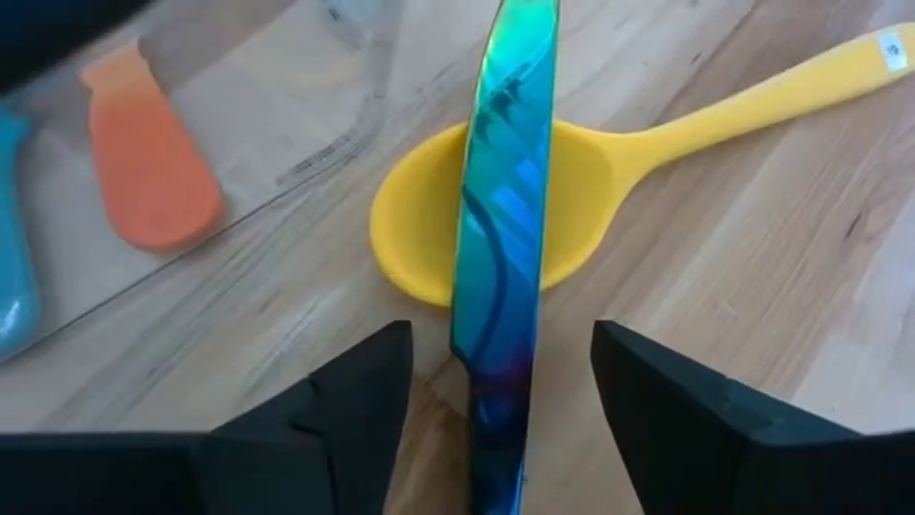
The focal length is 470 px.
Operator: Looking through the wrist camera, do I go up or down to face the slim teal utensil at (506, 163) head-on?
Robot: up
